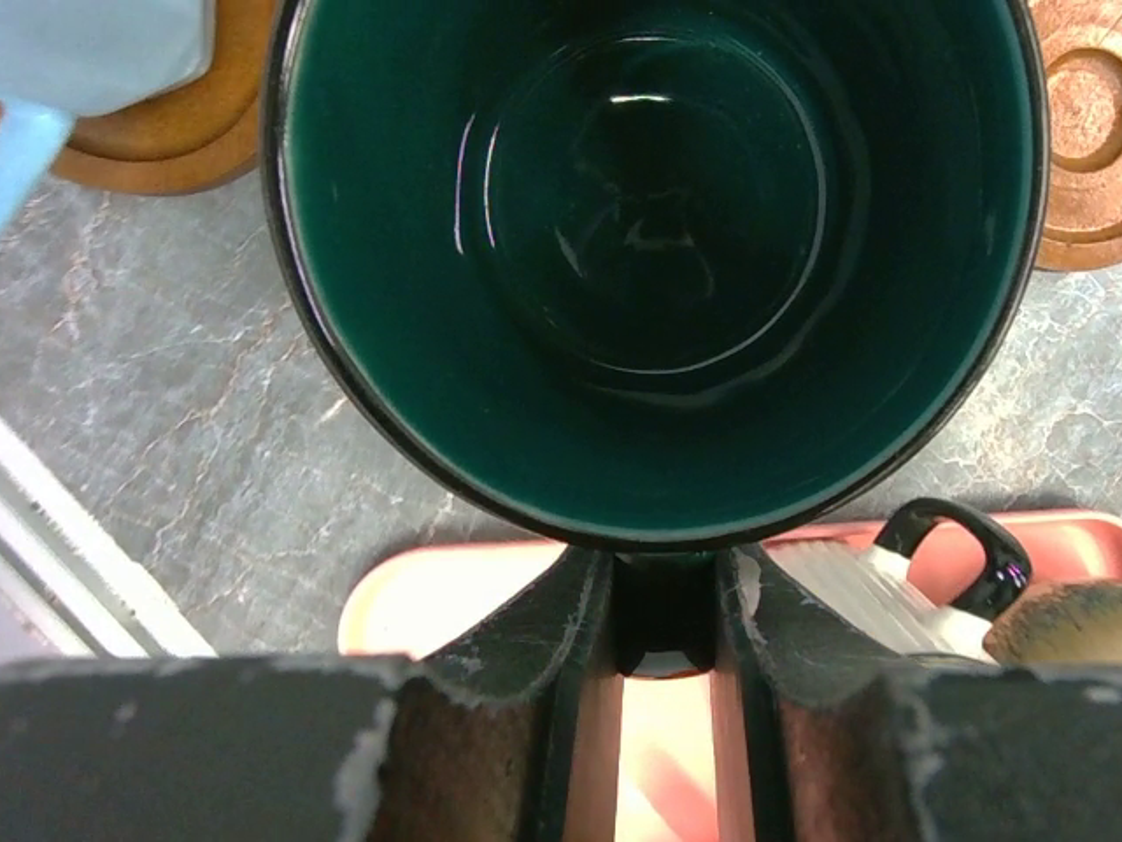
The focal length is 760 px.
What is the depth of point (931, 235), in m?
0.113
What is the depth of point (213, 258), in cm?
24.5
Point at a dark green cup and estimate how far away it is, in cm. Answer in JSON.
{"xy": [656, 218], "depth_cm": 14.6}
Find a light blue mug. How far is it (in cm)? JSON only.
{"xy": [67, 60], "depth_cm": 17.2}
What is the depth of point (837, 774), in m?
0.031
